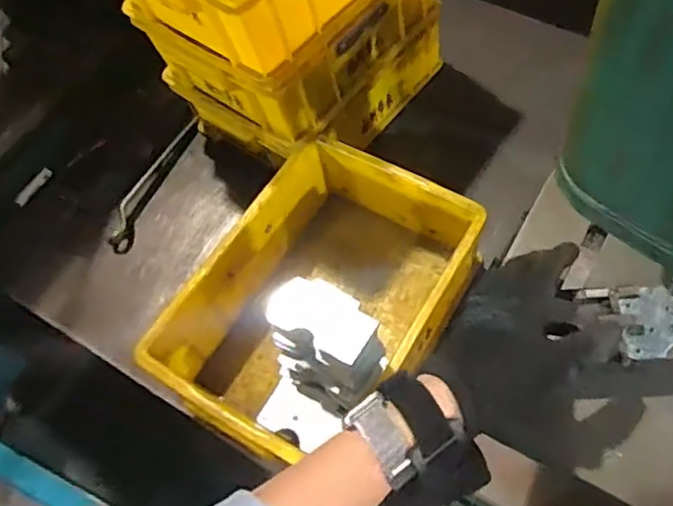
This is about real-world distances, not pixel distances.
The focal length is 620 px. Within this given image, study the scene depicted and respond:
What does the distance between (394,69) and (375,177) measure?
0.734ft

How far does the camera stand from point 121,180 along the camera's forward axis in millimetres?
1022

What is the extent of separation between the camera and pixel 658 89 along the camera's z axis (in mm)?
163

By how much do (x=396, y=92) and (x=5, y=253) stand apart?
62.8 cm

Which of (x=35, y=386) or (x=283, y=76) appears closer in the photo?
(x=283, y=76)

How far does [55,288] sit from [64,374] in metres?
0.732

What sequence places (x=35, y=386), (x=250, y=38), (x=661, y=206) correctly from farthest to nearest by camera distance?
1. (x=35, y=386)
2. (x=250, y=38)
3. (x=661, y=206)

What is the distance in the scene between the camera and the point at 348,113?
2.759 ft

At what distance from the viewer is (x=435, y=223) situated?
0.823 m

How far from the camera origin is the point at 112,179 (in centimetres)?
101.7

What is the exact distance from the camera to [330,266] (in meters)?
0.880

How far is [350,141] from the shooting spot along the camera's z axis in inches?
35.14

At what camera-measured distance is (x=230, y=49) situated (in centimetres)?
69.2

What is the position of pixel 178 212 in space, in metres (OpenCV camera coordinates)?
(-0.217, -0.063, 0.945)

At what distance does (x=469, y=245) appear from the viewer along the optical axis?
27.67 inches

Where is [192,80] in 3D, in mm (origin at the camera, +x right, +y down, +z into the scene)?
(-189, -235, 869)

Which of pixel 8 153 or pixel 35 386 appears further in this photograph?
pixel 35 386

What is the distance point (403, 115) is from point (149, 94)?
395 mm

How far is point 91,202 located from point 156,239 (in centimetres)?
16.6

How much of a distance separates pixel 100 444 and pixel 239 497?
1.365 meters

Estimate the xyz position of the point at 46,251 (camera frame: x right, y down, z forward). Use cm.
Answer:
(-42.9, -1.2, 105.9)

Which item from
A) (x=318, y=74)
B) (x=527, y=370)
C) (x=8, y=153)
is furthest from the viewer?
(x=8, y=153)

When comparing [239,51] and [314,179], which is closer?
[239,51]
